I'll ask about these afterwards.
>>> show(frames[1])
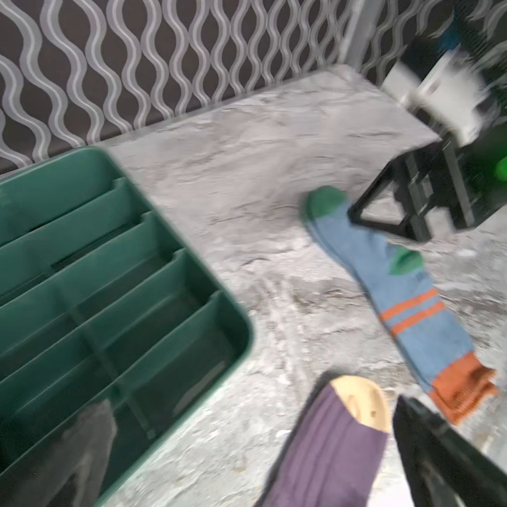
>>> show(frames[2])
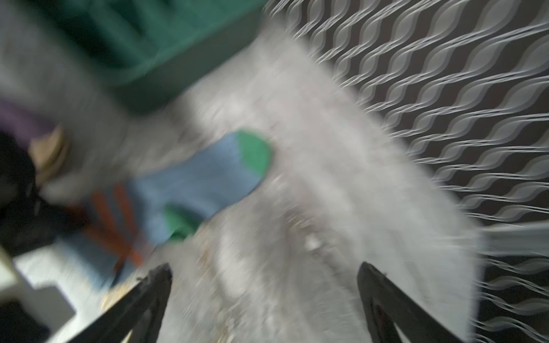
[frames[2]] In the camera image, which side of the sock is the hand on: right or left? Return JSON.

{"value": "right"}

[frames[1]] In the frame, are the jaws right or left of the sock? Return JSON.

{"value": "left"}

